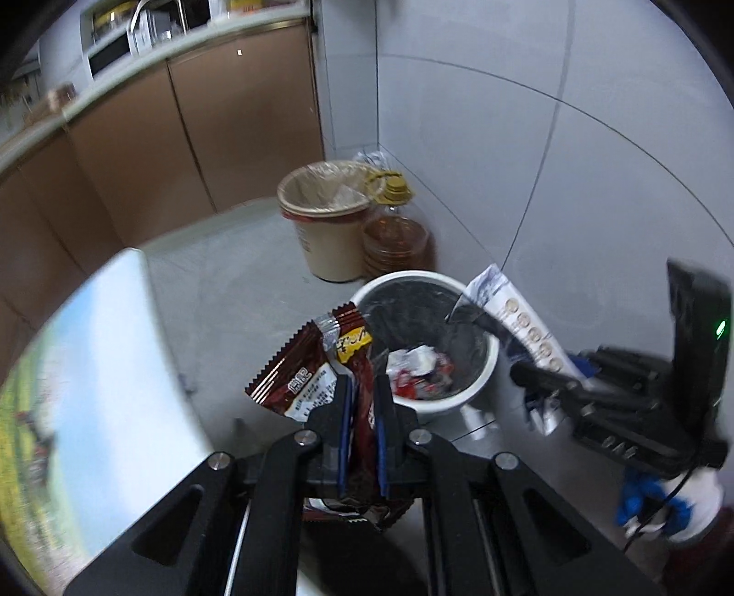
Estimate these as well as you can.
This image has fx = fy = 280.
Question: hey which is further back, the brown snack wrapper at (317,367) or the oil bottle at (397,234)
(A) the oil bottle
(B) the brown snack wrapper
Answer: A

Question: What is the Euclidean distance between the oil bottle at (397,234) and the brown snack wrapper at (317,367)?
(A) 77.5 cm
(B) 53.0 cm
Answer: B

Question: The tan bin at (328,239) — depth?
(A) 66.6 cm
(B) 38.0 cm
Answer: A

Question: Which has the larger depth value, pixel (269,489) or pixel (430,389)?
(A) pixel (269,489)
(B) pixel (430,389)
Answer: B

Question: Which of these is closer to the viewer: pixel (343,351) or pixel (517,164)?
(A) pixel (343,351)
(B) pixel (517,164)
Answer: A

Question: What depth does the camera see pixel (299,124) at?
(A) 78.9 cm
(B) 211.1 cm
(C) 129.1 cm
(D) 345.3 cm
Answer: A

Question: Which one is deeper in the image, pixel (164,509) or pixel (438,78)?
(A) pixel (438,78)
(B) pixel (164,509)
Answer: A

